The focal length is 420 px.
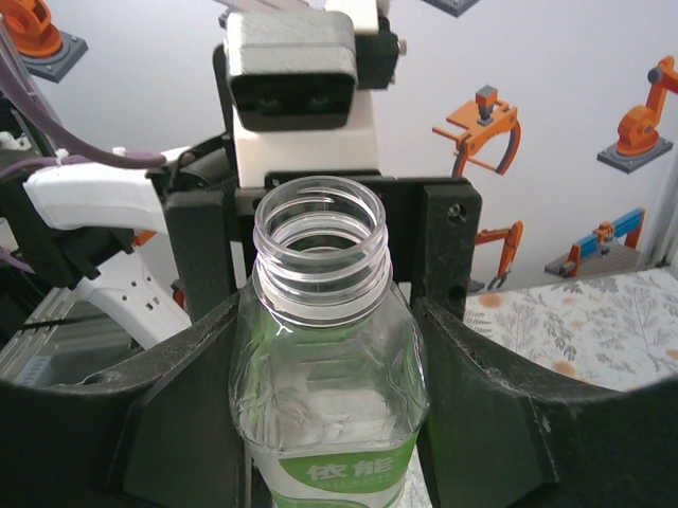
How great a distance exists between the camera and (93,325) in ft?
2.836

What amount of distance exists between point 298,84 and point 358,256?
0.067m

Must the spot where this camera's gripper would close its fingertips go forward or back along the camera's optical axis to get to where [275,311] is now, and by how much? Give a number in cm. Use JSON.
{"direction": "back", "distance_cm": 3.7}

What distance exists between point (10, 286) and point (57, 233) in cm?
93.0

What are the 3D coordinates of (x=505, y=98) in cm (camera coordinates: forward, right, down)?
(64.0, 25.5, -23.7)

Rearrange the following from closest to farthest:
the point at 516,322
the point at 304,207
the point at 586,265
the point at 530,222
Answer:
1. the point at 304,207
2. the point at 516,322
3. the point at 530,222
4. the point at 586,265

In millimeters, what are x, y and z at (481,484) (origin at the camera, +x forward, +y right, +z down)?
(76, 26, 43)

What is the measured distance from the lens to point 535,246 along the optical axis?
0.804 meters

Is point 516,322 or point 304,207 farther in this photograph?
point 516,322

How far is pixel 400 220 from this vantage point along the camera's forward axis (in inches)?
6.56

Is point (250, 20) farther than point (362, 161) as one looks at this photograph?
No

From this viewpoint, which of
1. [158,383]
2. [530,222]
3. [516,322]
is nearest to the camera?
[158,383]

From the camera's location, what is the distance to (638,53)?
0.613 metres

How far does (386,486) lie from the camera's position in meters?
0.125

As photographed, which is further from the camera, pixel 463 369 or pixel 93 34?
pixel 93 34

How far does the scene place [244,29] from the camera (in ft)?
0.432

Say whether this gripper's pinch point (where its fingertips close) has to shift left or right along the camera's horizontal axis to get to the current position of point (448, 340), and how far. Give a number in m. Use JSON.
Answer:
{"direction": "right", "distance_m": 0.028}

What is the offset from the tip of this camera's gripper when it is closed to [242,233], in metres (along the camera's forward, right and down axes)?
(0.011, -0.036, -0.026)

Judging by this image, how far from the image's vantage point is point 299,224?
4.92 inches

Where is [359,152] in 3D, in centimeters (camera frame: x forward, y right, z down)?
(17.4, 0.8, -4.2)

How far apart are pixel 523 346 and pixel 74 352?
822mm

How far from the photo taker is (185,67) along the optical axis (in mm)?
597

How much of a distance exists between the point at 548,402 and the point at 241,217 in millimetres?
130

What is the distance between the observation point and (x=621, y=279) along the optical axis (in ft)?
2.488

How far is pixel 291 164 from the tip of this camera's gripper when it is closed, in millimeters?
64

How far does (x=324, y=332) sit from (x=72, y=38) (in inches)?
26.34

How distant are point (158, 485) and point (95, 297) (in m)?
0.419
